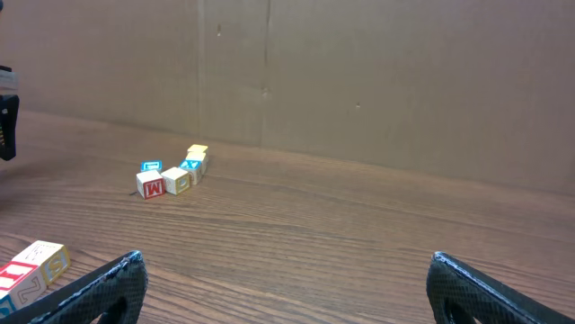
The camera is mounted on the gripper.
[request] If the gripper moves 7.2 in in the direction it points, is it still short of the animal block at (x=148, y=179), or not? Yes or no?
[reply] Yes
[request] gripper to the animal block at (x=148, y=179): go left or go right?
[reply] Left
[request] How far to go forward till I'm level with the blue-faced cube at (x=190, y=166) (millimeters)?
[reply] 359 mm
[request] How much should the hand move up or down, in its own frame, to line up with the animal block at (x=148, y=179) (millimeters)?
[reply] 133 mm down
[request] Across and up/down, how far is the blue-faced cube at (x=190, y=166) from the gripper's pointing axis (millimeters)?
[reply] 157 mm to the left, 136 mm down
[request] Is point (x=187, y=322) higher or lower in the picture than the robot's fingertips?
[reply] Lower
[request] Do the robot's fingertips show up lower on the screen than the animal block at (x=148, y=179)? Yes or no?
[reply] Yes
